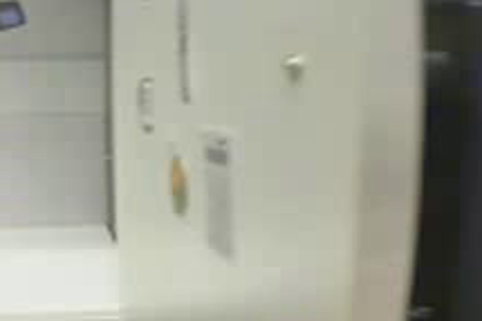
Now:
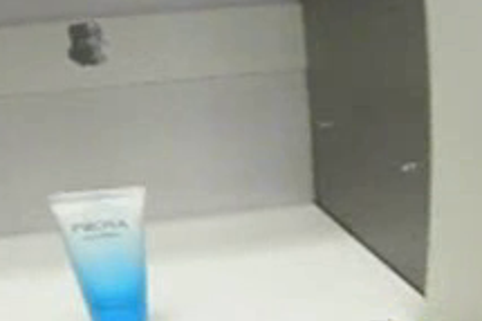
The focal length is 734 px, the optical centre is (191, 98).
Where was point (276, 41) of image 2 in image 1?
[77, 89]
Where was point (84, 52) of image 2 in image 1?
out of view
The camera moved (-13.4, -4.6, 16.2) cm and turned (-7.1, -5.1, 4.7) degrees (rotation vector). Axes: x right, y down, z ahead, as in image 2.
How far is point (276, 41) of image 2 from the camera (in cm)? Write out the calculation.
Match in image 1: (77, 89)
Lens distortion: too large to triangulate
Depth by eye ≈ 67.1 cm
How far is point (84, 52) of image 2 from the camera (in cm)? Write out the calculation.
Match in image 1: out of view, so can't triangulate
Depth by eye ≈ 64.7 cm
